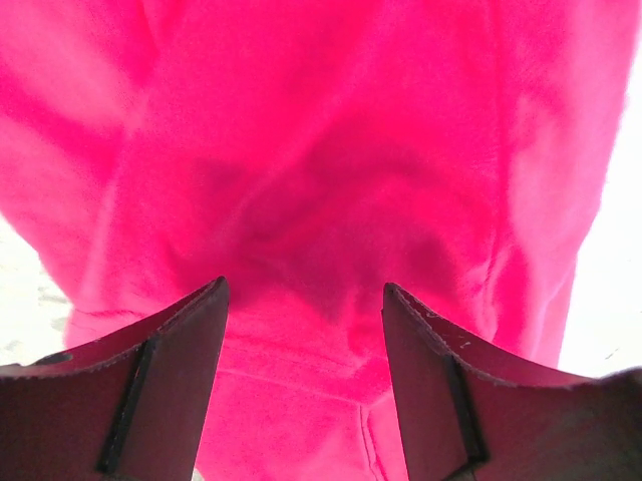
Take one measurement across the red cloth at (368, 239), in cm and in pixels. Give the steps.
Actual size ≈ 21.5 cm
Edges: (27, 239), (582, 239)
Apparent size = 582 − 27 = 555 px
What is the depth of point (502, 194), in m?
0.14
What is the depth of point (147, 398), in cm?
8.3
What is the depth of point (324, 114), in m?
0.13
